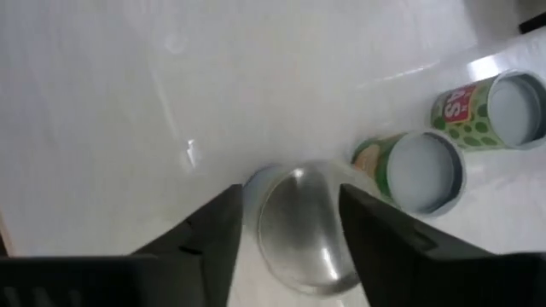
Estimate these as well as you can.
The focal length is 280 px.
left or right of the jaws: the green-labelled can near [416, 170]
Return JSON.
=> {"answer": "right"}
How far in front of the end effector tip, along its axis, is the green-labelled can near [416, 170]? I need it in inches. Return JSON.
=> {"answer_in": 3.6}
